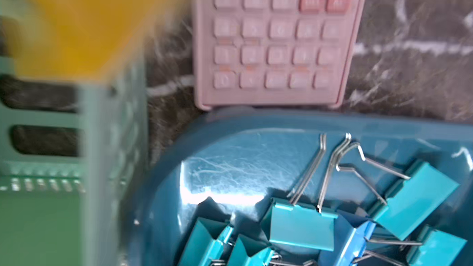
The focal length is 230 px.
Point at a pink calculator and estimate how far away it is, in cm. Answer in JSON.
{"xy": [278, 12], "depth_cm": 10.1}
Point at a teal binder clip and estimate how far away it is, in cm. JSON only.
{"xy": [414, 196], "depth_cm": 16.0}
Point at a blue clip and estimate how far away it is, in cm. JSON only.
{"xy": [430, 259], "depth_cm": 17.6}
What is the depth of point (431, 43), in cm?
13.0
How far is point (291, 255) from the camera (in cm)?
18.4
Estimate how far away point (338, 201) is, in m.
0.167
